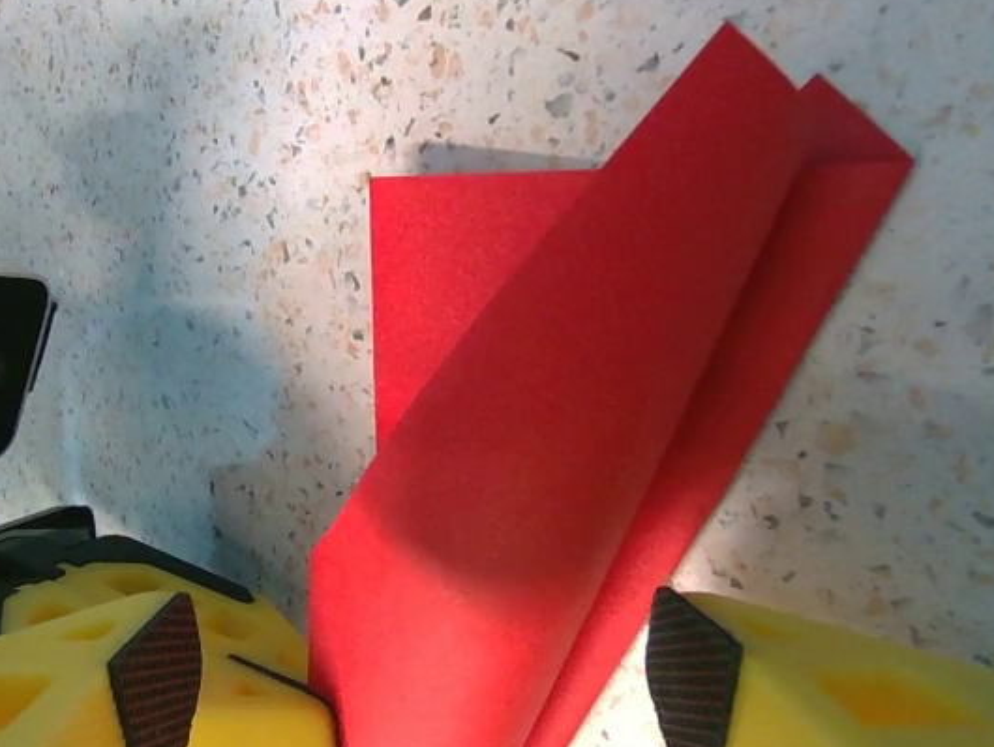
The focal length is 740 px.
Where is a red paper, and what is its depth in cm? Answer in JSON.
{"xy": [591, 338], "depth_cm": 9.0}
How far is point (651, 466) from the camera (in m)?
0.09
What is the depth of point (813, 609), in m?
0.09
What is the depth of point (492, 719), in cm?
10.7
